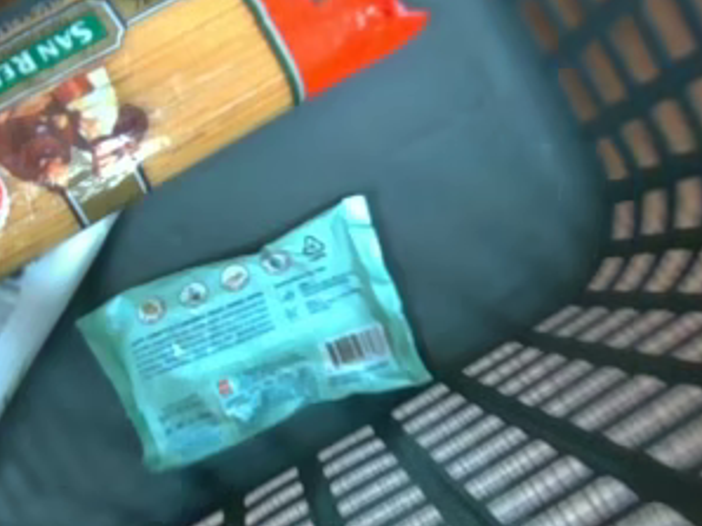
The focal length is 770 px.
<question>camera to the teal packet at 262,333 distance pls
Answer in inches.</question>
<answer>Depth: 13 inches.</answer>
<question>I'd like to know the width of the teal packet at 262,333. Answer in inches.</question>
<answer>Just about 3 inches.</answer>
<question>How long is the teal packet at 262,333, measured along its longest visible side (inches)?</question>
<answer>That's around 5 inches.</answer>
